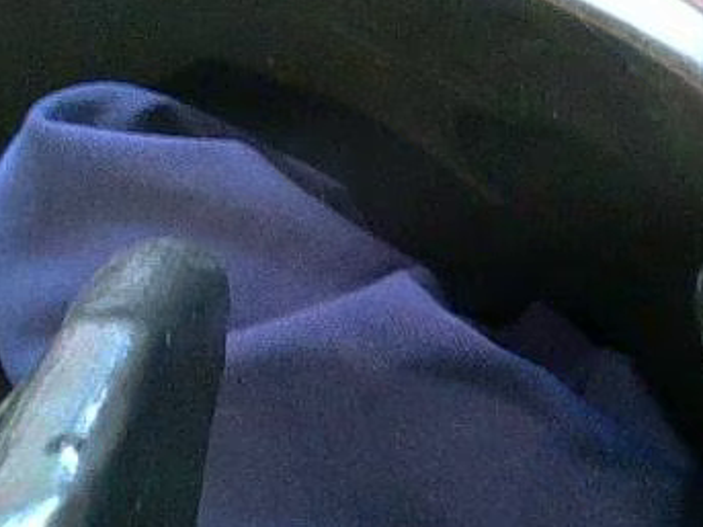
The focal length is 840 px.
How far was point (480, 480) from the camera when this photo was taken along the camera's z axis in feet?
0.406

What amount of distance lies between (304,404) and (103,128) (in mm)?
61

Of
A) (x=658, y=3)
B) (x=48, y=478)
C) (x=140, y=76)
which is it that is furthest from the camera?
(x=140, y=76)

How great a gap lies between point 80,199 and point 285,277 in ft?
0.128

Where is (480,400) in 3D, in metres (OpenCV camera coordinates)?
(0.019, 0.020, 0.125)

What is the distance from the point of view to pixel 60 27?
175 millimetres

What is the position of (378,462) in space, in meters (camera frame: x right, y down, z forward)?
(0.004, 0.030, 0.127)

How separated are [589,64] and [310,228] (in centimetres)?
5.2

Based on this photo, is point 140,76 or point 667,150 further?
point 140,76

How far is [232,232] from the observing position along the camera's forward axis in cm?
14.2

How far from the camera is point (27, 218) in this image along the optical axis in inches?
5.91

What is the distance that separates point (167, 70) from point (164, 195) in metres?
0.046

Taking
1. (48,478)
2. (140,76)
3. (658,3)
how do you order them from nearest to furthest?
(48,478) < (658,3) < (140,76)

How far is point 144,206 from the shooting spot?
5.71 inches

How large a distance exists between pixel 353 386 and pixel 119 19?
0.309ft

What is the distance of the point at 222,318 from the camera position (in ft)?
0.346

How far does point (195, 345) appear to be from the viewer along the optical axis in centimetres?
8.7

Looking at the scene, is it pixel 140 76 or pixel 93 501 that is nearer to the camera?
pixel 93 501

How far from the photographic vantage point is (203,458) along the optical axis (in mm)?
97

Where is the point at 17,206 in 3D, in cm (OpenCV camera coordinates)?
(-5.9, -1.0, 15.1)

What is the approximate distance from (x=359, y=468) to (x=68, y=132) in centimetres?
7.5

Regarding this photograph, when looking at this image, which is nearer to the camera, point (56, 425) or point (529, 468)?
point (56, 425)

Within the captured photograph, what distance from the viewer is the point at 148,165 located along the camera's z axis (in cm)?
14.4
